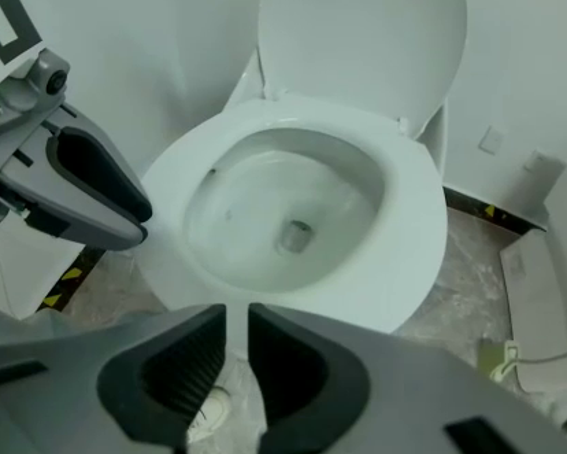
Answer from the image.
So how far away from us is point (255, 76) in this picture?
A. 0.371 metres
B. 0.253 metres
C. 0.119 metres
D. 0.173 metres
A
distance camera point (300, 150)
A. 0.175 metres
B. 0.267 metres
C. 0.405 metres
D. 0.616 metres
C
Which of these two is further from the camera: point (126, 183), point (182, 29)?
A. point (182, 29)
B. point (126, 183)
A
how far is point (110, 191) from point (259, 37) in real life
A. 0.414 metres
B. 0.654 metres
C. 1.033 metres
A
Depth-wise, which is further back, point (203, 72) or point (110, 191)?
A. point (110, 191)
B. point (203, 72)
B
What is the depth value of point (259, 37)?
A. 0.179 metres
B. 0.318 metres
B
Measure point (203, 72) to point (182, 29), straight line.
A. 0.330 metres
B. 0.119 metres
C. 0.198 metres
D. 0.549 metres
C
